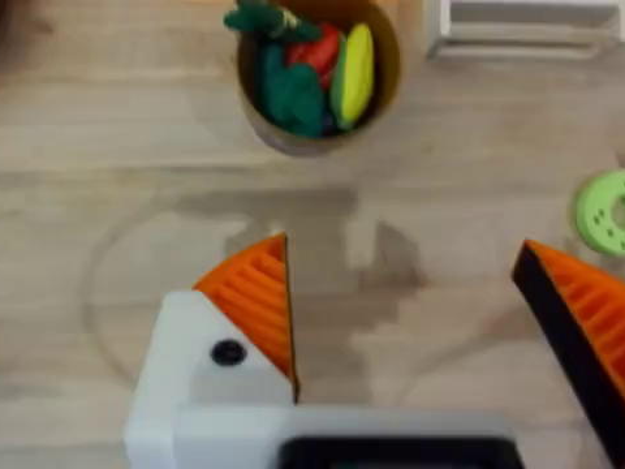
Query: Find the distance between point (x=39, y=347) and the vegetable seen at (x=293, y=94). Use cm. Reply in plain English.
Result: From point (x=39, y=347) to the vegetable seen at (x=293, y=94) it is 35 centimeters.
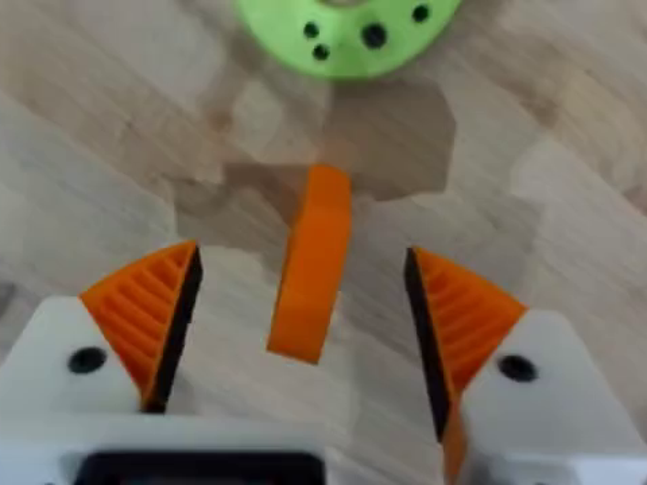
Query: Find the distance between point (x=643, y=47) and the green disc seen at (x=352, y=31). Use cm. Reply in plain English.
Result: From point (x=643, y=47) to the green disc seen at (x=352, y=31) it is 12 centimeters.
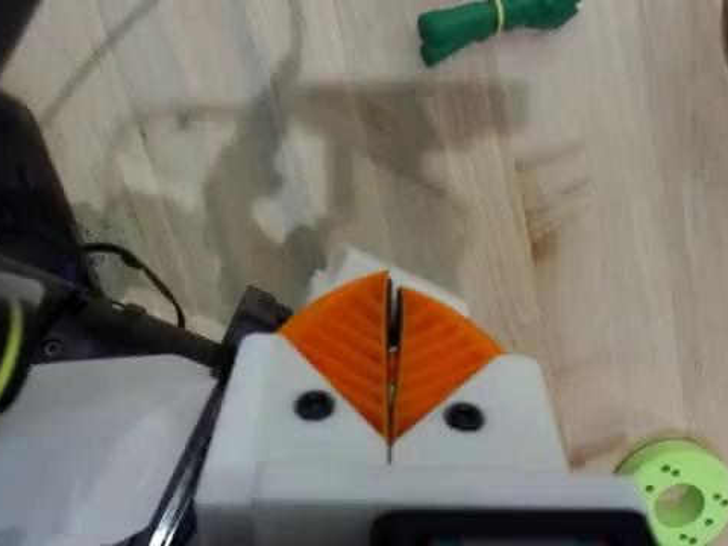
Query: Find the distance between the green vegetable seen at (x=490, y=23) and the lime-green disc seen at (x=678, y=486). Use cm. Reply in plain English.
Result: From the green vegetable seen at (x=490, y=23) to the lime-green disc seen at (x=678, y=486) it is 36 centimeters.
